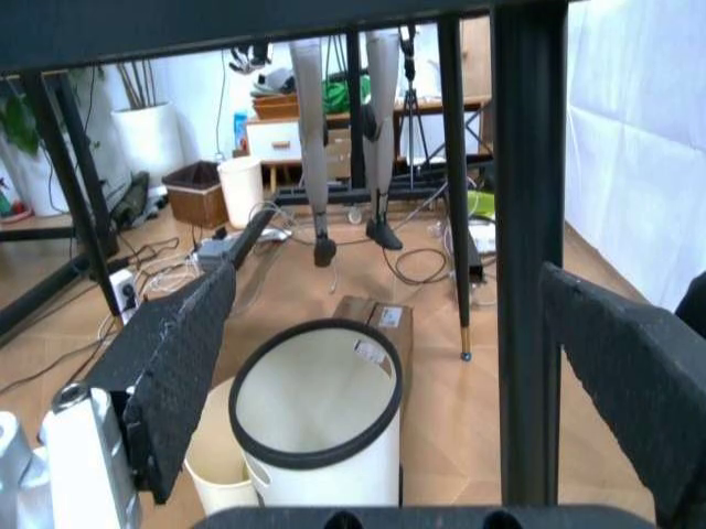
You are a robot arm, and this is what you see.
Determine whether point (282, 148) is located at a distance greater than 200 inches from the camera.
nope
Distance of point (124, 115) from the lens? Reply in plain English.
I'd say 90.0 inches.
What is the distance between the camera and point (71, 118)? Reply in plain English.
Approximately 66.8 inches.
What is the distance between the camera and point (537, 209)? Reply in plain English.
About 9.7 inches from the camera.
